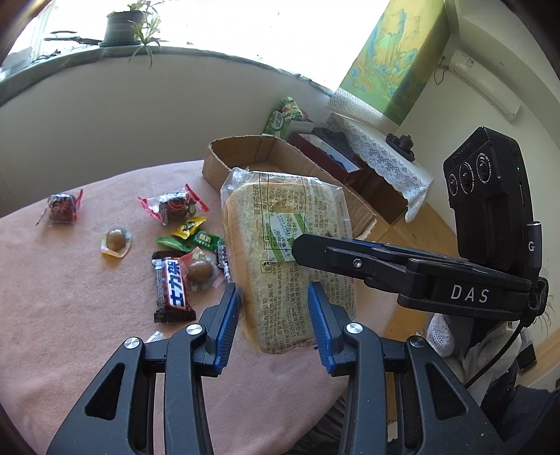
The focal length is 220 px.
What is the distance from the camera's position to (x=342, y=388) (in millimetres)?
188

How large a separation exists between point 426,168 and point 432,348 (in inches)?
95.66

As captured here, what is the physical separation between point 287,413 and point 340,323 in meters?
0.155

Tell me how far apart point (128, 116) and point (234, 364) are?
27.43 inches

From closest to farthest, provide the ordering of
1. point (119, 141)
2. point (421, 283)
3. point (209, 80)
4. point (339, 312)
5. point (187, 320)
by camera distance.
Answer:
point (421, 283), point (339, 312), point (187, 320), point (119, 141), point (209, 80)

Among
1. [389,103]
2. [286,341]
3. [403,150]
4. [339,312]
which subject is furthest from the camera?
[389,103]

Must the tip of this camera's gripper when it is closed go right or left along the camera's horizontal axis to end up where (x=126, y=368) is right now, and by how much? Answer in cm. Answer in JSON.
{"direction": "left", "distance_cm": 5.1}

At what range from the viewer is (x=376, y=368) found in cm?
5.4

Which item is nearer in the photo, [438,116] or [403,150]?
[403,150]

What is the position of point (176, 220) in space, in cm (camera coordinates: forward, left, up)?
(25.6, 12.7, 1.5)

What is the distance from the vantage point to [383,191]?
4.521ft

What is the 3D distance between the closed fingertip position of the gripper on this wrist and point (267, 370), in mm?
112

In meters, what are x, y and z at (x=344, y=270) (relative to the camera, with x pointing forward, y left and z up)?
(0.102, -0.034, -0.019)

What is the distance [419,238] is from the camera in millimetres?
1163

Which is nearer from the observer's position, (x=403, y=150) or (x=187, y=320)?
(x=187, y=320)

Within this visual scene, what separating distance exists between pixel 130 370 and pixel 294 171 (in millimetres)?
405

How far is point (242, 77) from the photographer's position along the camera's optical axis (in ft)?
2.082

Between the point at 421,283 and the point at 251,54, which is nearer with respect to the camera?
the point at 421,283

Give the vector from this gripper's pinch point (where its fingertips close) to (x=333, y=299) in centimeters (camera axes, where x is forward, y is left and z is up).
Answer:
(0.0, -3.7, -0.8)

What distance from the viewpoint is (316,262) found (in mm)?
114

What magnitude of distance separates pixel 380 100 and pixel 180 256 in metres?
1.698

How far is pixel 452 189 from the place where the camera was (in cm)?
13.0

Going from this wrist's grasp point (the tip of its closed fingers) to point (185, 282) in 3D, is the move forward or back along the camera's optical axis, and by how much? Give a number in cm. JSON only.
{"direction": "forward", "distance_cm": 6.7}

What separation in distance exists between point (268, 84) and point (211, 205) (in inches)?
27.81

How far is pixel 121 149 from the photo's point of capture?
53.4 cm

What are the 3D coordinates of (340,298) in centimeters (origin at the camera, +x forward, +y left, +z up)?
(13.4, -4.2, -4.4)

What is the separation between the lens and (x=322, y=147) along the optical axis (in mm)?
953
